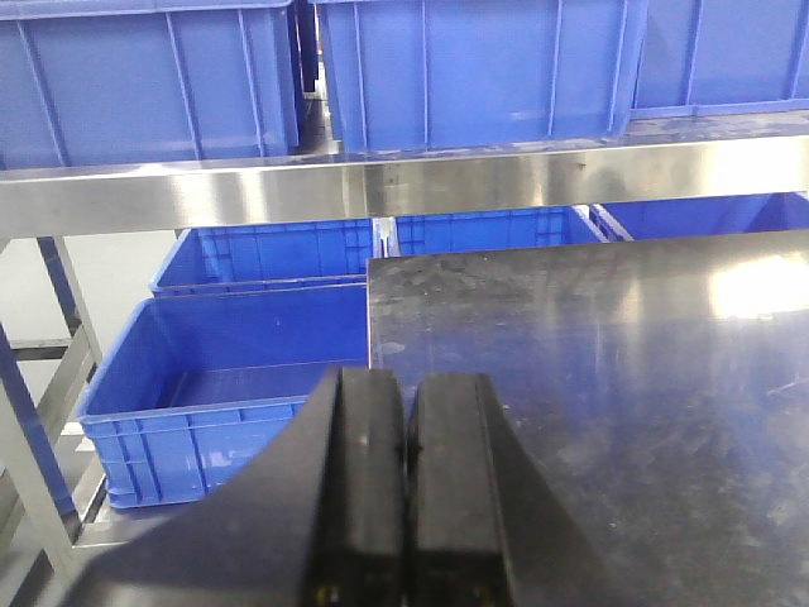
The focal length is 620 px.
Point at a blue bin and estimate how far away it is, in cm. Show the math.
Pixel: (425, 72)
Edge pixels: (326, 75), (635, 75)
Size in pixels = 635 - 326 = 309 px
True size ≈ 31.6 cm
Distance from the camera = focal length * true size / size in pixels = 620 * 31.6 / 309 = 63.4 cm
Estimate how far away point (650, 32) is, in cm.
71.8
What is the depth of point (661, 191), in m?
0.622
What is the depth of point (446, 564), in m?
0.073
